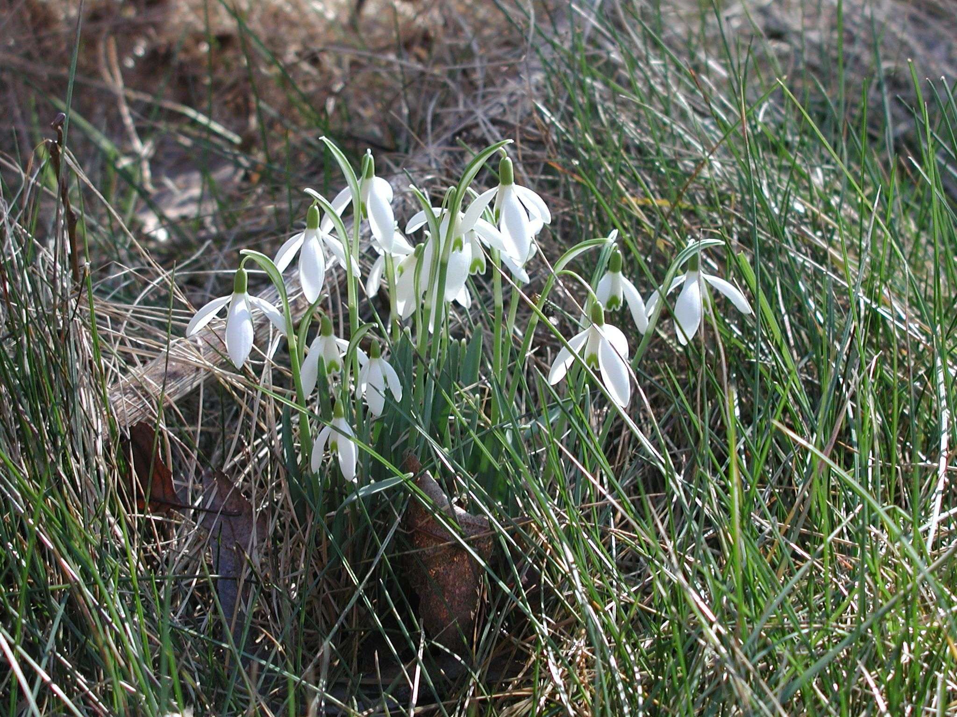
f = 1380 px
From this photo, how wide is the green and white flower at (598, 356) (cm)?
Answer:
2.7 centimetres or so.
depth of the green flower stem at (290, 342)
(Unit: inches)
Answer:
Looks like 17.0 inches.
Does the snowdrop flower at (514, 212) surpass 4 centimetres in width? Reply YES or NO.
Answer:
NO
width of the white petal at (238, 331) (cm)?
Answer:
roughly 0.8 centimetres
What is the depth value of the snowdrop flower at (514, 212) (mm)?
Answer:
That's 435 millimetres.
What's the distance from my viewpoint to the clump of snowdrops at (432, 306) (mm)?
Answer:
Maybe 454 millimetres.
